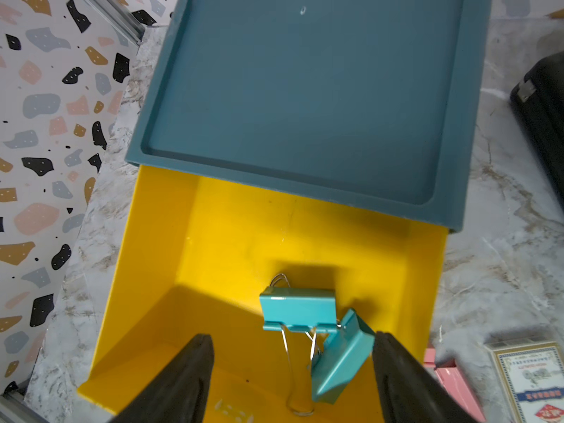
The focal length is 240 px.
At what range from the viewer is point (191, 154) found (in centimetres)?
13.9

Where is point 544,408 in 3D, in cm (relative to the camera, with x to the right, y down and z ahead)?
(25.4, 17.8, 21.8)

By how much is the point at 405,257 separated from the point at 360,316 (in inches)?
1.91

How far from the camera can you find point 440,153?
0.321ft

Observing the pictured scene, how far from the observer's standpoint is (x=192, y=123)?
14.3 centimetres

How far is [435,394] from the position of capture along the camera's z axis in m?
0.062

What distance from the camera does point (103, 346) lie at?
0.526 ft

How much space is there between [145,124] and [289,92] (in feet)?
0.296

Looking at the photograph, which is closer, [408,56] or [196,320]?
[408,56]

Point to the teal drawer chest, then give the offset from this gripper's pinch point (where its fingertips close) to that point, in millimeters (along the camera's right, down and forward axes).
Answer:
[301, 91], offset (5, -110, 30)

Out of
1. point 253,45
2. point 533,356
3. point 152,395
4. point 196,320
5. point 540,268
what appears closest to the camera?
point 152,395

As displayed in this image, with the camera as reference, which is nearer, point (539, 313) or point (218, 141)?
point (218, 141)

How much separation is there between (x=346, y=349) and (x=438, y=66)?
0.483 ft

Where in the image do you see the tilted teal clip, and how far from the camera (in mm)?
[341, 359], 140 mm

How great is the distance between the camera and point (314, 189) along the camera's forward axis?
0.110 meters

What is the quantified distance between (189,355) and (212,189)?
14.3 centimetres

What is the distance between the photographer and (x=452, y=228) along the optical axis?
0.303ft

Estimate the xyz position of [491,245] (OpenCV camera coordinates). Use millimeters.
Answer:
(248, 37, 268)

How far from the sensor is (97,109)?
1.713 feet
